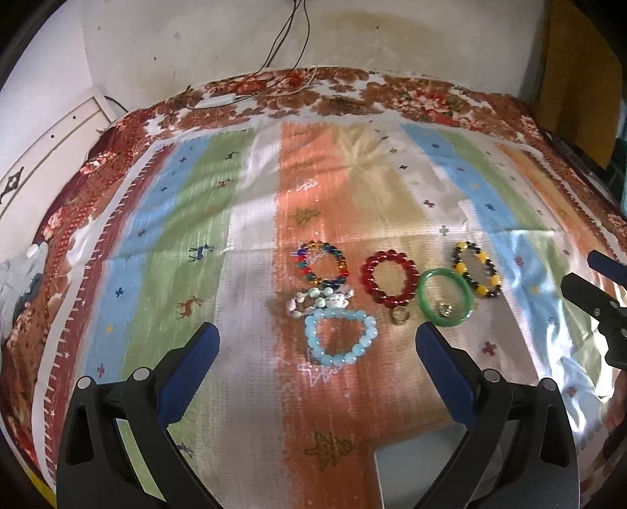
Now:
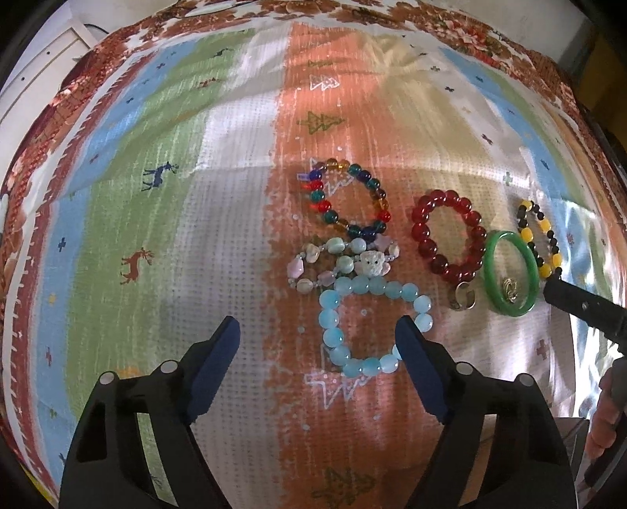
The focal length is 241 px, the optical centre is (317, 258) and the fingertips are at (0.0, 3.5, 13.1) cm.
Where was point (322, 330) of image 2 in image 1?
[307, 338]
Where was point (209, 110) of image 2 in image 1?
[231, 208]
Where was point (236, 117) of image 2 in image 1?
[249, 214]
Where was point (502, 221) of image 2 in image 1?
[437, 263]
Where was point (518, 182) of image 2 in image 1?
[454, 230]
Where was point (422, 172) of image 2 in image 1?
[371, 241]
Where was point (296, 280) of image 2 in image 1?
[291, 311]
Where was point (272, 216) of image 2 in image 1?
[276, 278]
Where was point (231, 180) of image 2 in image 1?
[249, 257]
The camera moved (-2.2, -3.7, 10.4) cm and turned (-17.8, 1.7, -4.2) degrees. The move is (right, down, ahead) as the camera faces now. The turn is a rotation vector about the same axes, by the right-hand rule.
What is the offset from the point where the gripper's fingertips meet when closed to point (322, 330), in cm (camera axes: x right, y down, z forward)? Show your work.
Same point in image 1: (307, 338)
Lens distortion: small
Without the rotation = (307, 338) rotated by (17.8, -1.7, 4.2) degrees = (298, 259)
Parallax in y = 259 − 330 = -71 px
Pixels from centre = 259 − 258 = 1 px
Depth = (focal length × move down − pixels from centre × move ahead) ÷ parallax = (241 × (-3.7) − 1 × 10.4) ÷ (-71) = (-891.7 − 10.4) ÷ (-71) = -902.1 ÷ (-71) = 12.7 cm
Right of the camera = (x − centre x) × depth ÷ focal length = (322 − 317) × 12.7 ÷ 241 = 0.3 cm
Down from the camera = (y − centre y) × depth ÷ focal length = (330 − 258) × 12.7 ÷ 241 = 3.8 cm
From the fingertips = (right, down, depth) − fingertips = (0.3, 3.8, 12.7) − (0.0, 3.5, 13.1) = (0.3, 0.3, -0.4) cm
Would the fingertips close on that exact spot? yes
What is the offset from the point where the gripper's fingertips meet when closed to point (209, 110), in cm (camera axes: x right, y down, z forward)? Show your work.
Same point in image 1: (231, 208)
Lens distortion: too large to triangulate
Estimated depth ≈ 18.5 cm
Right of the camera ≈ -10.5 cm
Down from the camera ≈ -14.4 cm
From the fingertips = (right, down, depth) − fingertips = (-10.5, -14.4, 18.5) − (0.0, 3.5, 13.1) = (-10.5, -17.9, 5.4) cm
Would the fingertips close on that exact spot? no
